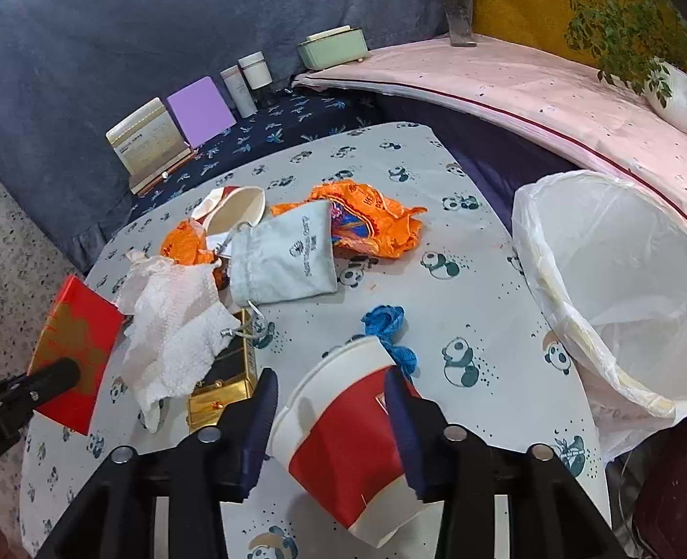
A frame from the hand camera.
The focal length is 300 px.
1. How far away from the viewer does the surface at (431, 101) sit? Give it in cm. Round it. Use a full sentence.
Relative to the camera, the surface at (431, 101) sits at a depth of 43 centimeters.
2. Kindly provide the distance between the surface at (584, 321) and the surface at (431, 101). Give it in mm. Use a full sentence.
The straight-line distance between the surface at (584, 321) and the surface at (431, 101) is 435 millimeters.
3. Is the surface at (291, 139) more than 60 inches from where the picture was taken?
nope
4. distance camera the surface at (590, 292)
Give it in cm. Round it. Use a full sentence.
The distance from the camera to the surface at (590, 292) is 31 centimeters.
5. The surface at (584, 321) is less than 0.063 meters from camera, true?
nope
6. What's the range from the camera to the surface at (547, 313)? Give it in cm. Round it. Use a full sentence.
The distance from the camera to the surface at (547, 313) is 17 centimeters.
